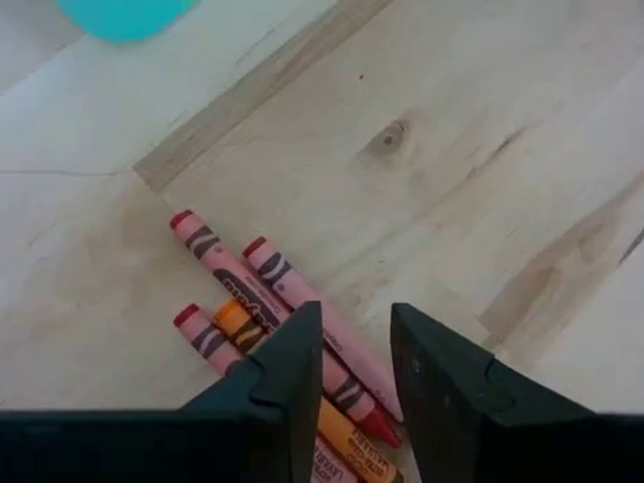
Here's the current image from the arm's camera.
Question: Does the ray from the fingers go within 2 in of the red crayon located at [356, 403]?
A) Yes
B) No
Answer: A

